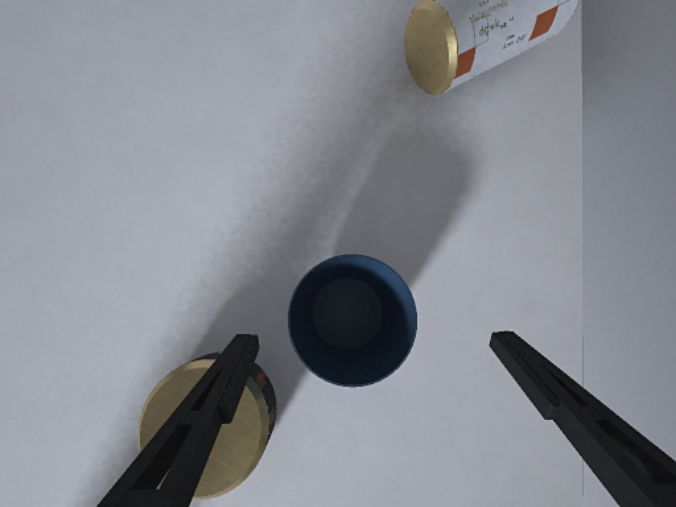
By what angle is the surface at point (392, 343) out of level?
About 81 degrees.
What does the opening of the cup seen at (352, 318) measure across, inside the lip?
About 7.4 cm.
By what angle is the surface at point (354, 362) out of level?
About 76 degrees.
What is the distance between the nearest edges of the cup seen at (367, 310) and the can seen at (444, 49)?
About 15.9 cm.
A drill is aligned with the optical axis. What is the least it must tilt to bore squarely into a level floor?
About 9 degrees.
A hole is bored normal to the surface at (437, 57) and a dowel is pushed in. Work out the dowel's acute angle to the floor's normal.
About 90 degrees.
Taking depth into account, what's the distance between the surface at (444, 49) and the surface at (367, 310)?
About 20.4 cm.
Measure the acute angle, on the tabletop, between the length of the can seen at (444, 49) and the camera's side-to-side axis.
About 29 degrees.
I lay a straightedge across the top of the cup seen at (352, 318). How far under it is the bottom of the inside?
About 5.6 cm.
